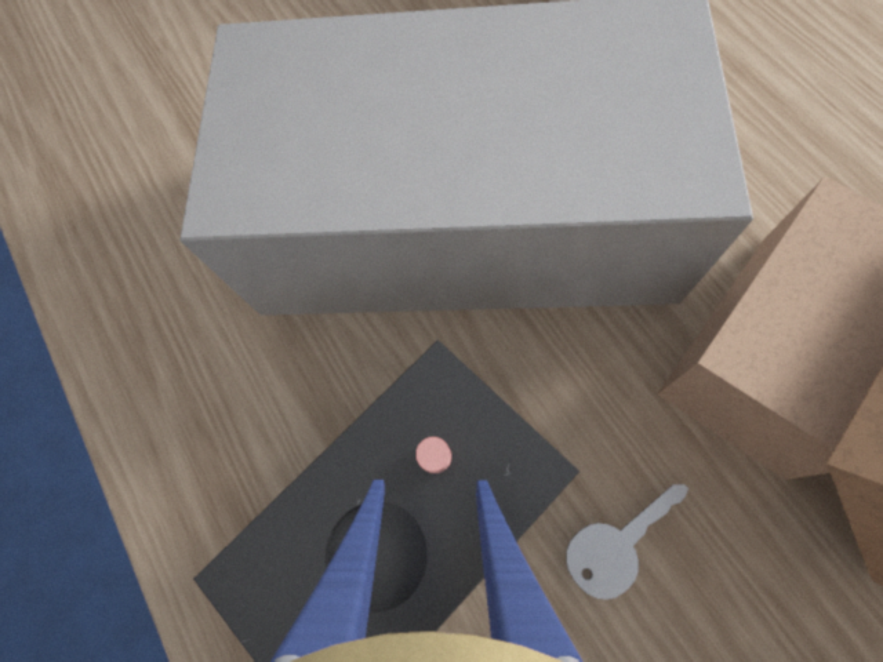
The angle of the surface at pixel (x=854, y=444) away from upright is 50 deg.
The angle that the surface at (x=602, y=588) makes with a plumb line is 90 deg.
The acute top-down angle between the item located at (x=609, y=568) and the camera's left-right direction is 47 deg.
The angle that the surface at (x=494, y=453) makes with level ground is 0 deg.
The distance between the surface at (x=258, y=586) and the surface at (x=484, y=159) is 0.15 metres.
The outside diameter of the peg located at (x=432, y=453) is 0.01 metres.
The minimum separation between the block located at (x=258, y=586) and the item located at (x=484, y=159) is 0.03 metres.
